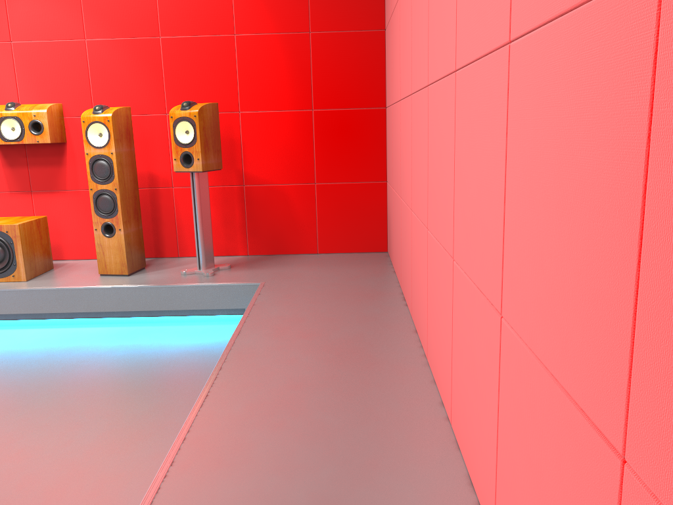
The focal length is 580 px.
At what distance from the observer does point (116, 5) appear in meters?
3.84

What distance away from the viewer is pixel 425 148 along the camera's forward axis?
2.10m

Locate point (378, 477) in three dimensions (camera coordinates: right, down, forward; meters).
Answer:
(0.11, 0.57, 1.47)

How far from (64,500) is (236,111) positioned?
9.08ft

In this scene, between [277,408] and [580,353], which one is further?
[277,408]

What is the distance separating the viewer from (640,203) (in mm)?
580

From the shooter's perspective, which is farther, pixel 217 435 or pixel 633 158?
pixel 217 435

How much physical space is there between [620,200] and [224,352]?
6.32ft

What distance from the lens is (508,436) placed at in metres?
1.09

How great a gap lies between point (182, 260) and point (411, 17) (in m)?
2.40

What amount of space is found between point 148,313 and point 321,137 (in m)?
1.62

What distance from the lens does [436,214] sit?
6.17ft

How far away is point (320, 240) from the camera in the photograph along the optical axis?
4.15 meters

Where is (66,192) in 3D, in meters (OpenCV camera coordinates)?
(-1.90, -0.42, 4.10)

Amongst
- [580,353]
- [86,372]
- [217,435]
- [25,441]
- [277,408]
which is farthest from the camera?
[86,372]

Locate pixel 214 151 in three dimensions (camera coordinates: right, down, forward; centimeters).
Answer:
(-75, -62, 359)

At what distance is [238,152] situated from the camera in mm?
4026

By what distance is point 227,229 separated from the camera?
13.6 feet

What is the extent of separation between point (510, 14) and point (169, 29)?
3359 millimetres

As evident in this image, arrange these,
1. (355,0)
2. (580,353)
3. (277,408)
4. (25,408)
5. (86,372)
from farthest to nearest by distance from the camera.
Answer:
(355,0), (86,372), (25,408), (277,408), (580,353)

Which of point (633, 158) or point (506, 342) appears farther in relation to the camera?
point (506, 342)

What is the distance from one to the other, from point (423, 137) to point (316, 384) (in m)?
0.97

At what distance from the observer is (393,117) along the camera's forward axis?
3.42 m
